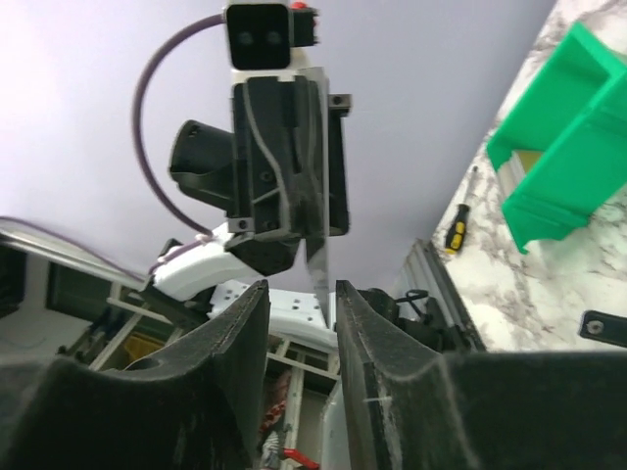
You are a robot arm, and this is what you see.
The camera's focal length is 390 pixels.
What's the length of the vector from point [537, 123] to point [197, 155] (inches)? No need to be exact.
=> 14 in
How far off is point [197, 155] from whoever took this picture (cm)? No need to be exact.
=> 31 cm
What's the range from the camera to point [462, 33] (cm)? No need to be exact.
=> 63 cm
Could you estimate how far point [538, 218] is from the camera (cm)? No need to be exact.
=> 35 cm
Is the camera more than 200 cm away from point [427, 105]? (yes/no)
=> no
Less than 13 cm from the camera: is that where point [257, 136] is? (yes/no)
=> no
